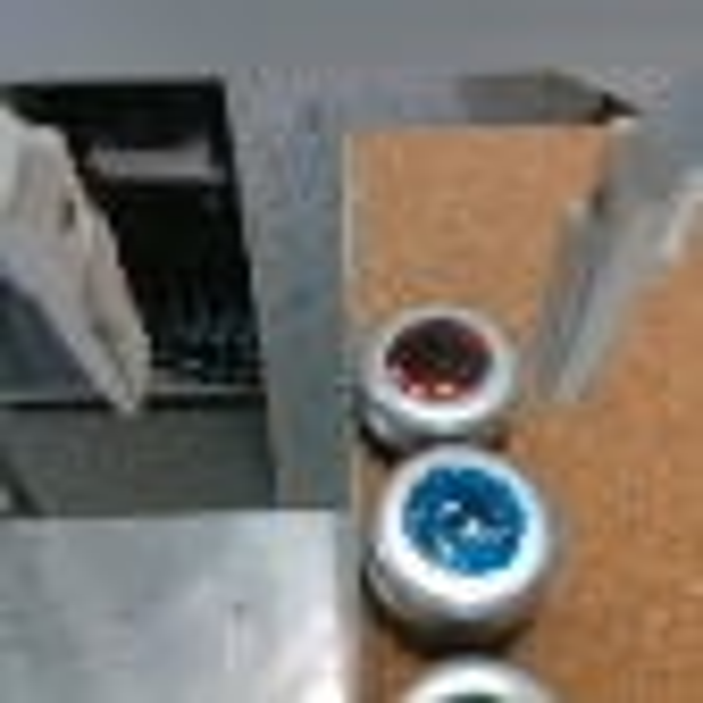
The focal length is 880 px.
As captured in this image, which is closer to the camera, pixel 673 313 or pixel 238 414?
pixel 673 313

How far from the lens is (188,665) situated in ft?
2.43

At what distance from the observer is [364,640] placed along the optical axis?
1.059ft

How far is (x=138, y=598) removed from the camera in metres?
0.78

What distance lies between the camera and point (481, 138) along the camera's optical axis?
0.51 m

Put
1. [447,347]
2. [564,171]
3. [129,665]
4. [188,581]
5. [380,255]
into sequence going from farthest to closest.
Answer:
[188,581] > [129,665] > [564,171] > [380,255] > [447,347]

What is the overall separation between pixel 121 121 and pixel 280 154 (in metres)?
0.62

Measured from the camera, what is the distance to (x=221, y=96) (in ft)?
5.47

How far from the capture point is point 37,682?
73.4cm

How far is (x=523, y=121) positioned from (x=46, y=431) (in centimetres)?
121.5

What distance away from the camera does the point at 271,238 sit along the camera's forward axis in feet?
4.20

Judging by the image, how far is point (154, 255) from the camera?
194.9cm

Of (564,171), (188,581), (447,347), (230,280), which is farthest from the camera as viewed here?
(230,280)

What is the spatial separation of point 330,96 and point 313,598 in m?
0.64

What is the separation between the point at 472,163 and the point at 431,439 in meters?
0.21

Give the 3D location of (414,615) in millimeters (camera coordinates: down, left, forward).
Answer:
(89, -18, 300)

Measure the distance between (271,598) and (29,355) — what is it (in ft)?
3.91

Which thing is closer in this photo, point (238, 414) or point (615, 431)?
point (615, 431)

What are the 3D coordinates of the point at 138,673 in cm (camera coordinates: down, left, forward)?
(26.7, 18.4, 73.6)

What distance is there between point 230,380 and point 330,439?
36.7 cm

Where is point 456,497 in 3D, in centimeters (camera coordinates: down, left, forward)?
(5.2, -3.4, 31.2)

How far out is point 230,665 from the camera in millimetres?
740

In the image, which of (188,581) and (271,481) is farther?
(271,481)
